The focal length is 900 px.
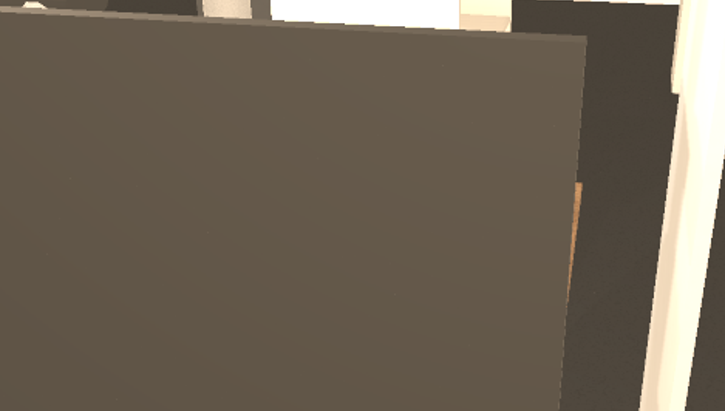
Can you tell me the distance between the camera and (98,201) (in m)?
1.061

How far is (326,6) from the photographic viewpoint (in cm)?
117.1

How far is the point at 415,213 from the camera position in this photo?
95.3 cm

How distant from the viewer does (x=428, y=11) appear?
3.710 ft

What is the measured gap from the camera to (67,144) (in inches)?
40.67

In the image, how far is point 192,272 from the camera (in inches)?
42.28

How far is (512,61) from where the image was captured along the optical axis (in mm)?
844

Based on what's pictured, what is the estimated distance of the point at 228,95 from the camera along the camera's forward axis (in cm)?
94.6

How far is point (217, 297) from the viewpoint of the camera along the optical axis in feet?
3.549
